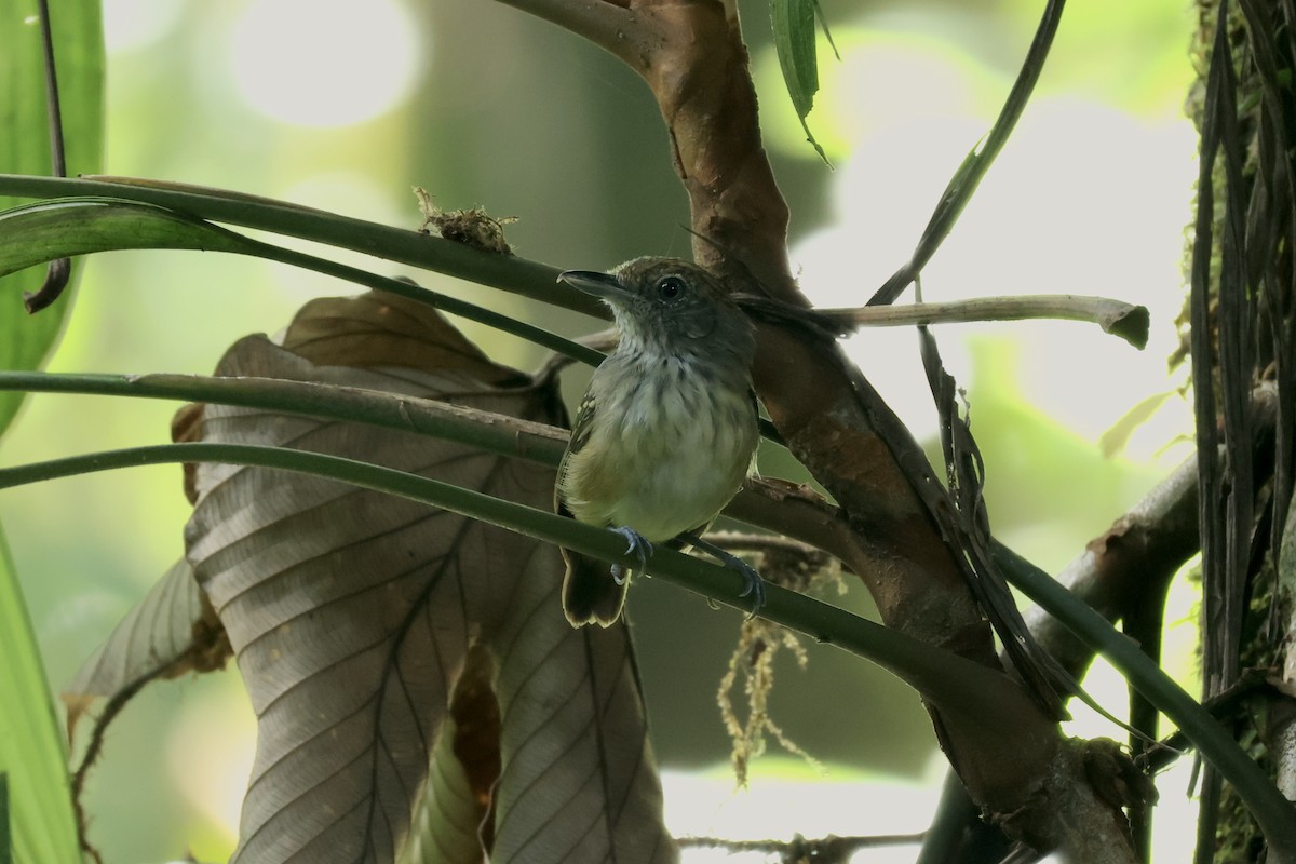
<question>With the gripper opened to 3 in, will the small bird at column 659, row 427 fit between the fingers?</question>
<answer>Yep</answer>
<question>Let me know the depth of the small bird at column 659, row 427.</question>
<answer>Approx. 416 mm</answer>
